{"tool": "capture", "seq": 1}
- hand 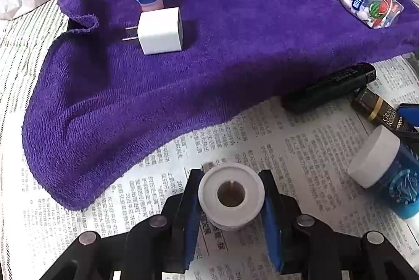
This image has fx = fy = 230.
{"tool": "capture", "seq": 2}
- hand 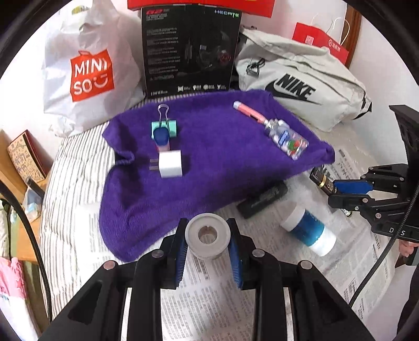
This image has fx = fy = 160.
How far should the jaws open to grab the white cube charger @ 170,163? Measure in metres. Approximately 0.03 m.
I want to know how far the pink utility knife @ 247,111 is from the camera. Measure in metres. Roughly 0.30 m from the viewpoint.
